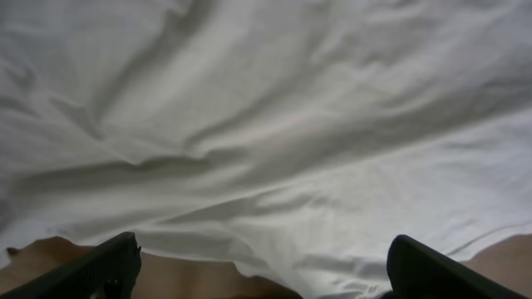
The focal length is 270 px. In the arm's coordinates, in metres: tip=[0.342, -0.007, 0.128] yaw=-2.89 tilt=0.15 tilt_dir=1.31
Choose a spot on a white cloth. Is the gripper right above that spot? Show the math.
White cloth: at (268, 132)
Where the gripper would land: (277, 99)
Error right in the image ≈ -0.007 m
Error up in the image ≈ -0.028 m
Image right, in the arm's axes = (cos(yaw), sin(yaw)) = (cos(-2.89), sin(-2.89)) = (-0.969, -0.249)
Image up, in the arm's axes = (-sin(yaw), cos(yaw)) = (0.249, -0.969)
Move = error right × image right + error up × image up = -0.007 × (-0.969, -0.249) + (-0.028) × (0.249, -0.969) = (0.000, 0.029) m
Target = tip + move = (0.342, -0.007) + (0.000, 0.029) = (0.342, 0.022) m
Length of the move = √(0.000² + 0.029²) = 0.029 m
Lined up (within 0.02 m)? 0.029 ≥ 0.02, so no
